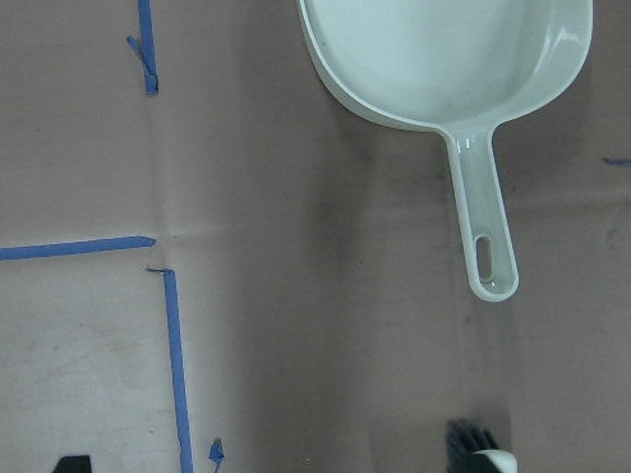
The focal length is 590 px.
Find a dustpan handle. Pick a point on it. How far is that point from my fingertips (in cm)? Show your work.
Where the fingertips would meet: pixel (277, 467), depth ≈ 16.0 cm
Dustpan handle: pixel (479, 203), depth ≈ 42.2 cm
Forward = object depth - fingertip depth = 42.2 - 16.0 = 26.2 cm
Right of the fingertips ≈ 16.4 cm
Down from the fingertips ≈ -9.3 cm
Straight-line distance = √(forward² + right² + down²) = √(26.2² + 16.4² + (-9.3)²) = 32.3 cm
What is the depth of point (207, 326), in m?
0.50
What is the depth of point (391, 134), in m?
0.50
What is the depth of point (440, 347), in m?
0.50
